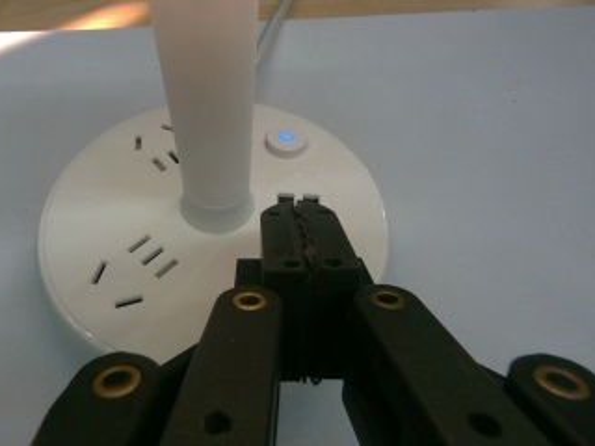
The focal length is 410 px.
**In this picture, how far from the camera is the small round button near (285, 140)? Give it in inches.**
Its depth is about 6.0 in.

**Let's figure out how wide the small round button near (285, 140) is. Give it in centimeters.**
1.5 cm or so.

